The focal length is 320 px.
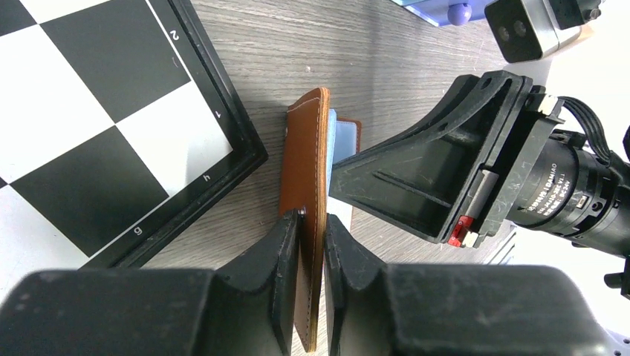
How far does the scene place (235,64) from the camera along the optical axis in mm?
170

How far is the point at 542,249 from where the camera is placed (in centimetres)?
67.8

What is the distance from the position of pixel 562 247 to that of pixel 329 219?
735mm

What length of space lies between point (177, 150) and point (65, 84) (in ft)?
0.14

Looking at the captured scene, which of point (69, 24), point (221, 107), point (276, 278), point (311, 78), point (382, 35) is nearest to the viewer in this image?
point (276, 278)

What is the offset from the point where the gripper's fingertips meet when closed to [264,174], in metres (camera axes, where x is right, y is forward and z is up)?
(-0.027, 0.044, 0.021)

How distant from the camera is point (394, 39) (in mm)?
273

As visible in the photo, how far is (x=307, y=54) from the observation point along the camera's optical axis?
0.673ft

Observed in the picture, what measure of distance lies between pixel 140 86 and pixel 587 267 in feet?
2.67

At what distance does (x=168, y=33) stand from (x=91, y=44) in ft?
0.09

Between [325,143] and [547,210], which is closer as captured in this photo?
[325,143]

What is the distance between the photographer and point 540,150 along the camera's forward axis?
162 millimetres

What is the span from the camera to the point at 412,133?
20.6 cm

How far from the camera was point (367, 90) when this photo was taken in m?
0.26

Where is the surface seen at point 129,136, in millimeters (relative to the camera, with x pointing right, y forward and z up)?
(-70, 120, 16)

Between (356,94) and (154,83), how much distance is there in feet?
0.51

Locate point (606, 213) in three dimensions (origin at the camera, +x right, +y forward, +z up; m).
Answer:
(0.165, 0.180, -0.020)

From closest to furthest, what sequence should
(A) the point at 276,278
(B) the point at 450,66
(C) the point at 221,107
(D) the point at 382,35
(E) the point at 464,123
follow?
(A) the point at 276,278, (C) the point at 221,107, (E) the point at 464,123, (D) the point at 382,35, (B) the point at 450,66

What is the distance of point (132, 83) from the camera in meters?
0.12

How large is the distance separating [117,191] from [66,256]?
1.07 inches

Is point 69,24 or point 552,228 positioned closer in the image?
point 69,24

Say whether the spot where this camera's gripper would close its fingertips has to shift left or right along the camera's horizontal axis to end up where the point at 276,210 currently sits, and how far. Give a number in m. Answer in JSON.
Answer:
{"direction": "left", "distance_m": 0.021}

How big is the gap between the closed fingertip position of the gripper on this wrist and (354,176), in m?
0.06

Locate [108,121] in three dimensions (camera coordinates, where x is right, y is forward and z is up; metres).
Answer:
(-0.074, 0.114, 0.021)

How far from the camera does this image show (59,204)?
10.7cm

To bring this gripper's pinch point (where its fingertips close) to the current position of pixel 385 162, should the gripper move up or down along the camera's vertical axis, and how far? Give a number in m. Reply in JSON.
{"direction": "up", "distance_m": 0.028}

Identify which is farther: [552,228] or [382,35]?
[382,35]
